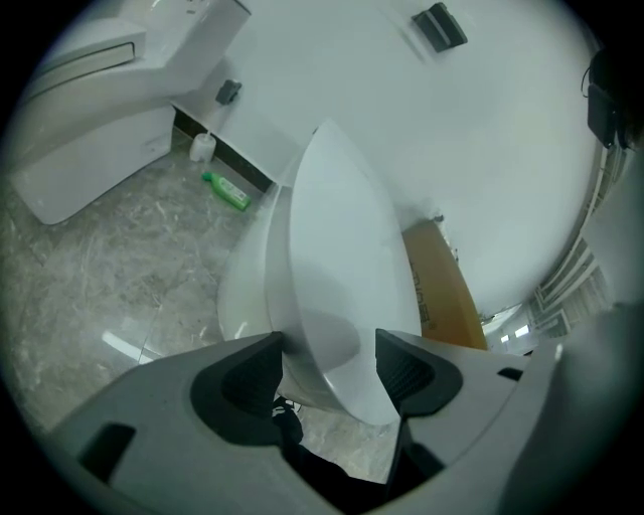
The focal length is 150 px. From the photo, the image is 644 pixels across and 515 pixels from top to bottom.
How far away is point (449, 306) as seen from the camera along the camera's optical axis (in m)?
0.511

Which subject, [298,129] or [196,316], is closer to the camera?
[196,316]

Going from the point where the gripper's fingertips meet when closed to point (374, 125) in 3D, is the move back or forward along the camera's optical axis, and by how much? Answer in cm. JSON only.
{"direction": "forward", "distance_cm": 36.6}

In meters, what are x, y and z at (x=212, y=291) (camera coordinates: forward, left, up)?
(0.410, 0.363, -0.106)

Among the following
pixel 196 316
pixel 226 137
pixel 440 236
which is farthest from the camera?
pixel 440 236

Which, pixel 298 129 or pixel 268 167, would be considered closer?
pixel 298 129

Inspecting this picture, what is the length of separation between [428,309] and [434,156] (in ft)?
2.253

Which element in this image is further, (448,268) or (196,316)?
(448,268)

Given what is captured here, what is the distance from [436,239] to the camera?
0.693 meters

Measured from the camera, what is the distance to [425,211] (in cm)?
76.2

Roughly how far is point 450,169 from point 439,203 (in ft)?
0.658

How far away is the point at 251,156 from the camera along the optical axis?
594 mm

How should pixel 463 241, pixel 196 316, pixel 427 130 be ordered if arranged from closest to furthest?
pixel 196 316, pixel 427 130, pixel 463 241

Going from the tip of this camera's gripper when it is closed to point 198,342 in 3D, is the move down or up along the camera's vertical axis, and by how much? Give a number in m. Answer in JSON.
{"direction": "down", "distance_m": 0.186}

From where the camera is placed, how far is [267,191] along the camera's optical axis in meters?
0.735

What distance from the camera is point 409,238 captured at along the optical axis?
81.7cm

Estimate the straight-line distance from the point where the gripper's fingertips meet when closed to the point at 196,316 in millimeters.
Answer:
468

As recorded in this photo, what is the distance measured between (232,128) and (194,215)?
1.407 feet

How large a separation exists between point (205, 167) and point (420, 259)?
1120 mm

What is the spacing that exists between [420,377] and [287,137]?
2.535 feet

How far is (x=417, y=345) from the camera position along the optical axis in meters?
0.060

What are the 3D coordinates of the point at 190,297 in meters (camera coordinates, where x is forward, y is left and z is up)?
(0.352, 0.402, -0.116)

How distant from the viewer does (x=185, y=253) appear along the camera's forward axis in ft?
1.239

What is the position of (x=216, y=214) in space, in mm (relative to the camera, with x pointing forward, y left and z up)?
(504, 429, 168)

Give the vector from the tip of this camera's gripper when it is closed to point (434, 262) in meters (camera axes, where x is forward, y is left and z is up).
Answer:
(0.538, -0.508, 0.033)

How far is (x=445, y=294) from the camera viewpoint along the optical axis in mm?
546

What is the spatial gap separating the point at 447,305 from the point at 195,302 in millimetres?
901
